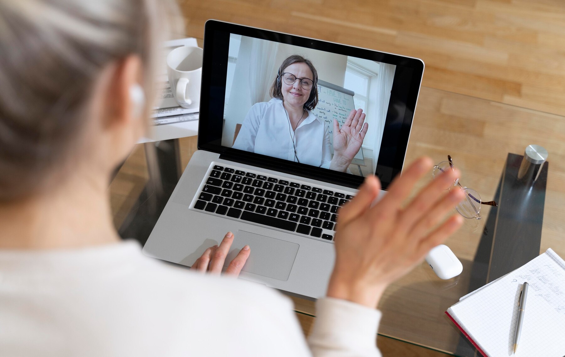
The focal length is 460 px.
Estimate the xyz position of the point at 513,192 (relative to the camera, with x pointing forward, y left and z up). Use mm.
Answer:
(1126, -565, -34)

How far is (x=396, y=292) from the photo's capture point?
93 centimetres

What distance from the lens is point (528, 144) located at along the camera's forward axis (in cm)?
122

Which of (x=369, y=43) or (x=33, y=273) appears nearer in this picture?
(x=33, y=273)

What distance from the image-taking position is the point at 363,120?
100cm

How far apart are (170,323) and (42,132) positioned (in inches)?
7.5

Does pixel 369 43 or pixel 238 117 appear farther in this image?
pixel 369 43

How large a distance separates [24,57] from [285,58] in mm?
715

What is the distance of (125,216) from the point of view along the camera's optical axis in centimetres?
102

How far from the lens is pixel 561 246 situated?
1.03 m

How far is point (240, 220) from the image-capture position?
1.00m

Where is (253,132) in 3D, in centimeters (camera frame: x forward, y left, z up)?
(105, 7, 11)

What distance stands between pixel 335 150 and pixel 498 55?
1.78 metres

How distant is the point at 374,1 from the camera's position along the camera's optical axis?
8.57 ft

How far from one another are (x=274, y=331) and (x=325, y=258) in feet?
1.66

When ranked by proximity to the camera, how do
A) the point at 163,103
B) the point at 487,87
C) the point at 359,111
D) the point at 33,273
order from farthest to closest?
1. the point at 487,87
2. the point at 163,103
3. the point at 359,111
4. the point at 33,273

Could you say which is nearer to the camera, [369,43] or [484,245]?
[484,245]

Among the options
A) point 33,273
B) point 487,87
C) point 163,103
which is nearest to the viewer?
point 33,273

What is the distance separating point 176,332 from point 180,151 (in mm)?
785

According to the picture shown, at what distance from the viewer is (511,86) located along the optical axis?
228 cm

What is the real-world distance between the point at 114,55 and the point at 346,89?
2.24 feet

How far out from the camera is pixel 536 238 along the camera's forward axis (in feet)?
3.40

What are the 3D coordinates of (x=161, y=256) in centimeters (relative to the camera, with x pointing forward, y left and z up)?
(95, 25, -16)
